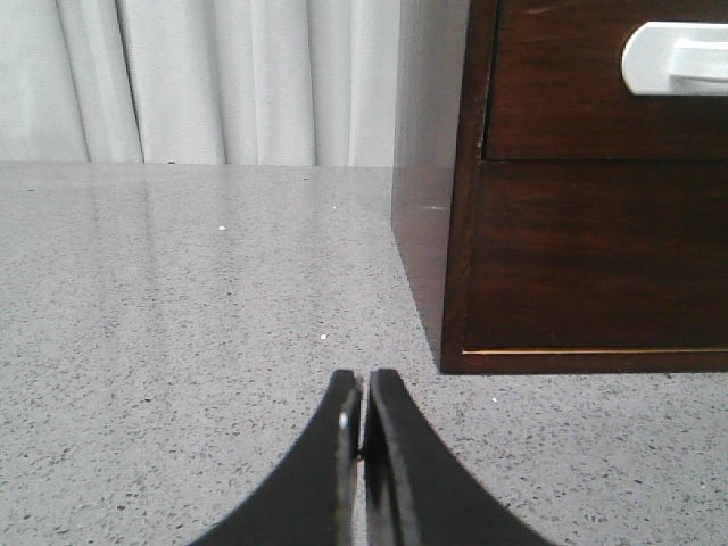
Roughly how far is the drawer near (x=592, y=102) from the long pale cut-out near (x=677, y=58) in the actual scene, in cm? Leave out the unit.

3.7

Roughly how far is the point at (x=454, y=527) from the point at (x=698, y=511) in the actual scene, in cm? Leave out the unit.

21.1

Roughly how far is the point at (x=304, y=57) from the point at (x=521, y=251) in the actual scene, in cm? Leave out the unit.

52.3

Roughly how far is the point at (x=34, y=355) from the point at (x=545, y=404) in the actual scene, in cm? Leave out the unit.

27.8

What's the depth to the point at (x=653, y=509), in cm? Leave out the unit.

22.3

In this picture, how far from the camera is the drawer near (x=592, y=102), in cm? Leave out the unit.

25.6

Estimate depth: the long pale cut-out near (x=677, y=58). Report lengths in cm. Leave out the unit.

24.3

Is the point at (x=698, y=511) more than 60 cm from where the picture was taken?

no

